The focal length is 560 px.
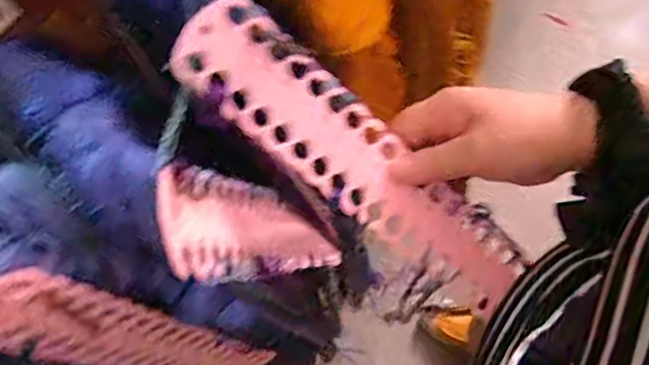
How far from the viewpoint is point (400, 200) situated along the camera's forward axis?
368mm

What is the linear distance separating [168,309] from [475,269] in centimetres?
20.3

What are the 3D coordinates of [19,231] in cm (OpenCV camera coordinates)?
(-16.3, 2.6, 31.3)

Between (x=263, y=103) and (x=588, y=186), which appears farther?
(x=588, y=186)

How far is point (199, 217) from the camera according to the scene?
0.308 m

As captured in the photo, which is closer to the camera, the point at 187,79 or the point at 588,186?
the point at 187,79

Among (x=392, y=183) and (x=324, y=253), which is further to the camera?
(x=324, y=253)

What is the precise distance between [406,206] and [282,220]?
0.349ft

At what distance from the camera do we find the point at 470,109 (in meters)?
0.346

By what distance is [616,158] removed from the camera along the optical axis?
1.161ft

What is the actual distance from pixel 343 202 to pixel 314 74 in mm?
81

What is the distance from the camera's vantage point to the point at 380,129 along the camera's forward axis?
360 mm

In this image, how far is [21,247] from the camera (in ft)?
1.019

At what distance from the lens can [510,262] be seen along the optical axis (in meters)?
0.405

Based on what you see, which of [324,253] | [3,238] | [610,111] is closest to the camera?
[3,238]

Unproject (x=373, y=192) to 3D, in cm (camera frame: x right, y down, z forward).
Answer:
(3.2, 0.6, 36.2)

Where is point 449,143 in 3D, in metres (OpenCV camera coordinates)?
(0.079, -0.025, 0.352)

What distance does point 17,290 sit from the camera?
0.894 feet

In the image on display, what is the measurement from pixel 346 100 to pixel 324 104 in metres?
0.015

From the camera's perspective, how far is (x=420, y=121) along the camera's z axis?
0.360m

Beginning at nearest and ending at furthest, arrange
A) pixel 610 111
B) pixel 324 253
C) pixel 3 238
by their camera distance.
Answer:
pixel 3 238 → pixel 610 111 → pixel 324 253

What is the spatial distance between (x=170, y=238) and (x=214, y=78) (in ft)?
0.310

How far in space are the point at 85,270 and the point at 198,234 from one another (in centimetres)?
7.5
